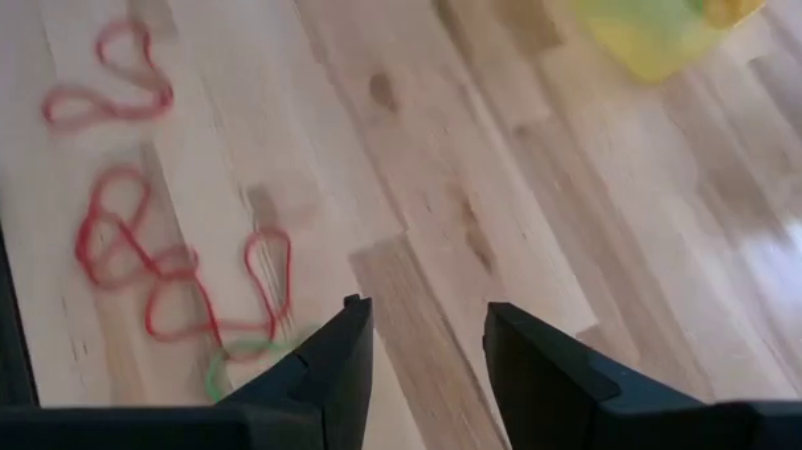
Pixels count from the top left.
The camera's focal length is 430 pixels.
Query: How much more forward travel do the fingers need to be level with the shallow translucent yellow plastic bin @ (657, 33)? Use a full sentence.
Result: Moving straight along its axis, the tool tip reaches the level of the shallow translucent yellow plastic bin @ (657, 33) after 11.1 in.
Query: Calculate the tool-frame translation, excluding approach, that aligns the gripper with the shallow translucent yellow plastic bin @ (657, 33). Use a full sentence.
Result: Aligning the claw with the shallow translucent yellow plastic bin @ (657, 33) in the gripper's own frame takes 7.8 in to the right and 3.6 in up.
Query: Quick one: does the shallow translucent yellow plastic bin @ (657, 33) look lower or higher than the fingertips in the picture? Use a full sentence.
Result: In the picture, the shallow translucent yellow plastic bin @ (657, 33) appears higher than the fingertips.
